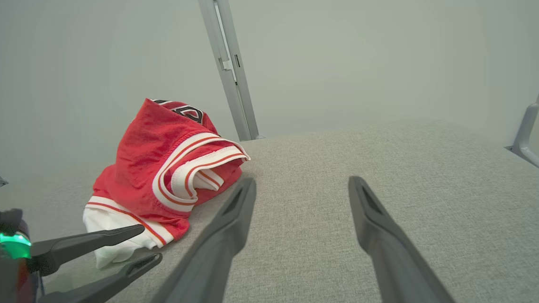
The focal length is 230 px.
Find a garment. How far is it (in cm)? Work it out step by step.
Location: (174, 168)
Opposite edges: (116, 157), (188, 224)
Size in pixels = √((188 - 116)² + (224 - 157)²) = 98 px
Real size ≈ 11.6 cm
Distance = focal length × real size / size in pixels = 230 × 11.6 / 98 = 27.2 cm
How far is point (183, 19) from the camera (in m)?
0.618
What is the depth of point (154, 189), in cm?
25.1
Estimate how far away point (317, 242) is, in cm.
23.6
